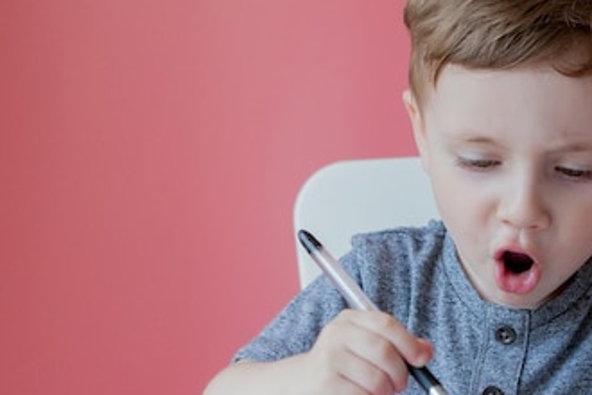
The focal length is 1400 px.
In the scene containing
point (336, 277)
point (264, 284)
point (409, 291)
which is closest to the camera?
point (336, 277)

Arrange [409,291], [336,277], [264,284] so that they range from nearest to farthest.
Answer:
[336,277] → [409,291] → [264,284]

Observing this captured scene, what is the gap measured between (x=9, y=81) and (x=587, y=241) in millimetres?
933

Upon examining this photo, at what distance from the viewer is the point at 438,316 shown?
1.10 meters

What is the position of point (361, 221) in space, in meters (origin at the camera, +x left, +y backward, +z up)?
(-0.06, -1.27, -0.02)

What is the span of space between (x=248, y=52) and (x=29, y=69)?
26 cm

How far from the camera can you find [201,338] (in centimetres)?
170

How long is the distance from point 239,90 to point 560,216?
0.81 m

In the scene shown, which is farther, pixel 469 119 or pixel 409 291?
pixel 409 291

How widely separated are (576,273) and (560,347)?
0.22ft

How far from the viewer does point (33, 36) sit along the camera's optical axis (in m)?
1.70

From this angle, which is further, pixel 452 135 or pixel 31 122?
pixel 31 122

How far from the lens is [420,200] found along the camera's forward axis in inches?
50.3

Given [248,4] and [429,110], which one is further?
[248,4]

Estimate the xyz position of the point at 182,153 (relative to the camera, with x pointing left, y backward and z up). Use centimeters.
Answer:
(14, -170, 5)

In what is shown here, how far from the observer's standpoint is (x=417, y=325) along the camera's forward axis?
1109 mm

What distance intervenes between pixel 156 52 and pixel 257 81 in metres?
0.13

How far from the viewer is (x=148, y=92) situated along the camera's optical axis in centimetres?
169

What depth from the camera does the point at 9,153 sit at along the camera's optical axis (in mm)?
1701

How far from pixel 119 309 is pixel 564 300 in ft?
2.46

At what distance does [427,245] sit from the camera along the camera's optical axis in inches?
45.4

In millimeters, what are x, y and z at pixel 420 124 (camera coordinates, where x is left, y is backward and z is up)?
(-94, -1045, 55)

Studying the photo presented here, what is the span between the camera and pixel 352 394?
855 millimetres
